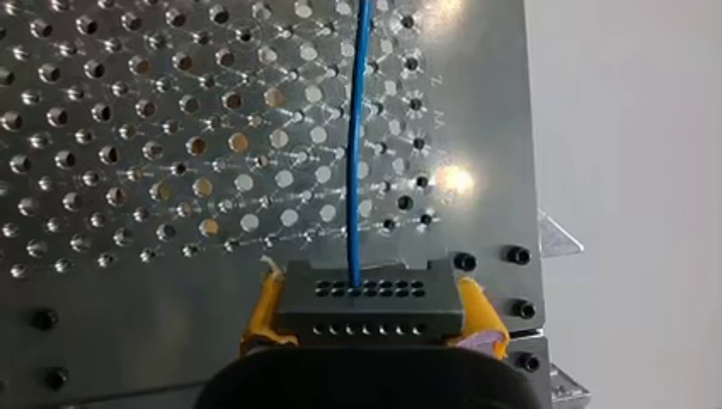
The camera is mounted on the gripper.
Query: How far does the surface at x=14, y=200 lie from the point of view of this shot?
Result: 24.2 cm
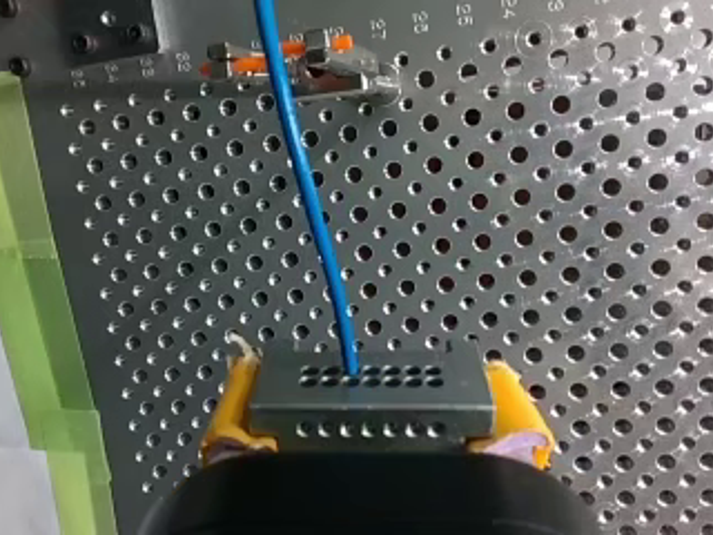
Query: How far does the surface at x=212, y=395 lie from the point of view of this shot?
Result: 38.0 cm
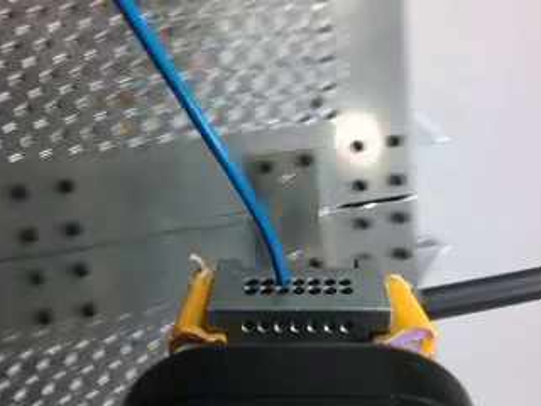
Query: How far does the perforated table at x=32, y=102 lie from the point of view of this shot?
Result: 35.3 cm
